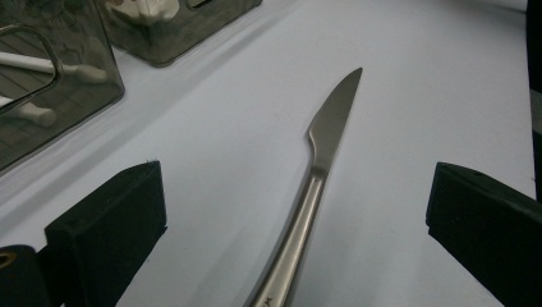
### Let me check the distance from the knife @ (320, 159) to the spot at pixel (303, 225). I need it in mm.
44

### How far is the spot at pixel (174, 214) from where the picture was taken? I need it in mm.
142

